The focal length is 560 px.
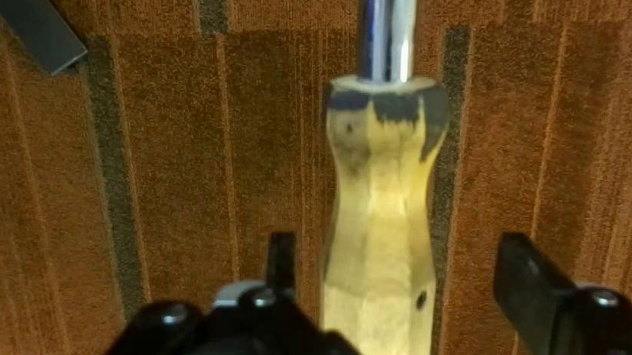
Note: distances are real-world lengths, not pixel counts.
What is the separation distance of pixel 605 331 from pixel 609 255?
1.092 metres

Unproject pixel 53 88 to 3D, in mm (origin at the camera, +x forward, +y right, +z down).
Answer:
(893, -424, -144)

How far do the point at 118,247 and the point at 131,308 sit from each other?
13.2 centimetres

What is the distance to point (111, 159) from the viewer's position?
0.946 metres

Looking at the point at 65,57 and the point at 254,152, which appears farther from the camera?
the point at 254,152

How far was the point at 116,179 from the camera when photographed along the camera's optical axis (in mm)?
961

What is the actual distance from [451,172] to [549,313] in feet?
2.816

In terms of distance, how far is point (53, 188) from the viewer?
954mm

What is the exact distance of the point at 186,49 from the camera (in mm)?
893

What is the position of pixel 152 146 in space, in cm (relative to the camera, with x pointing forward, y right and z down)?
(94.5, -27.8, -5.3)

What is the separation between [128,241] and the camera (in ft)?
3.299

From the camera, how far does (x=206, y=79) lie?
3.000ft

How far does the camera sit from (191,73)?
908 mm

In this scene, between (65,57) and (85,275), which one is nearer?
(65,57)

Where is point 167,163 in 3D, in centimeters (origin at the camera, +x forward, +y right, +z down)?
(95.9, -25.6, -2.4)

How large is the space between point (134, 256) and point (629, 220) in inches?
36.07

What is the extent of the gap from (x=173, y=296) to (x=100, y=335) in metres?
0.170

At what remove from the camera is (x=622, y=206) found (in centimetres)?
104.4

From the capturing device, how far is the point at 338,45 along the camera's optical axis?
0.916 metres

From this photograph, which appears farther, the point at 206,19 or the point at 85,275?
the point at 85,275

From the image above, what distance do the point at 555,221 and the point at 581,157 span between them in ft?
0.406
